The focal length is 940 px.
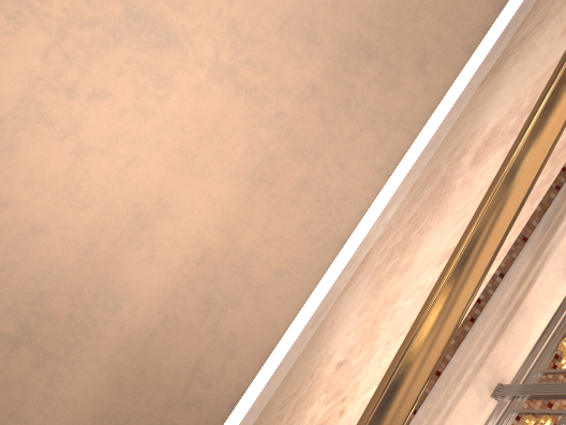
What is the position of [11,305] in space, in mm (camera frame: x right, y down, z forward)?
(-1676, 563, 5710)

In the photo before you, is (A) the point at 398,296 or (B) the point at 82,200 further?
(B) the point at 82,200

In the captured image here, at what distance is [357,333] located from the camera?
14.6ft

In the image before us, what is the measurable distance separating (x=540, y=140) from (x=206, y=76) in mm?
3486

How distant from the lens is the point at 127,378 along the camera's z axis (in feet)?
18.9

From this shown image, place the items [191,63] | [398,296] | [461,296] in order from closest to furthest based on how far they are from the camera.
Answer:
1. [461,296]
2. [398,296]
3. [191,63]

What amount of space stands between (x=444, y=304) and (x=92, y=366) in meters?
3.49

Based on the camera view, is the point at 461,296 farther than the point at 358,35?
No

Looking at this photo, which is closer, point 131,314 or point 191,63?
point 131,314

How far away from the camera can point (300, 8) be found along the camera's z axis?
255 inches

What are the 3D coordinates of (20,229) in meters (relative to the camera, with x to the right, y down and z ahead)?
(-1.63, 0.10, 5.81)

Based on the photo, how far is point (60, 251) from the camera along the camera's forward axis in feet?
19.1

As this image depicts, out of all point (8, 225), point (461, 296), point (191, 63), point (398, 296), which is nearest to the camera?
point (461, 296)

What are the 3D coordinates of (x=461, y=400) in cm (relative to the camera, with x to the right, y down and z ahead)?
(53, 56, 280)

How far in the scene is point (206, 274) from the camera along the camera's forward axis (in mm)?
5995

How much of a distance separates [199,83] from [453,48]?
174cm

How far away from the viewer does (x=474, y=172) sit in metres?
4.51

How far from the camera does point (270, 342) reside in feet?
19.7

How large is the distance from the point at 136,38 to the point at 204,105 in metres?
0.61

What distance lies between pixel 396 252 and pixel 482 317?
6.04ft

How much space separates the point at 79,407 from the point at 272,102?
2323mm

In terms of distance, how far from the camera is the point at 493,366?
284 cm

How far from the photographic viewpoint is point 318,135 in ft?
20.8
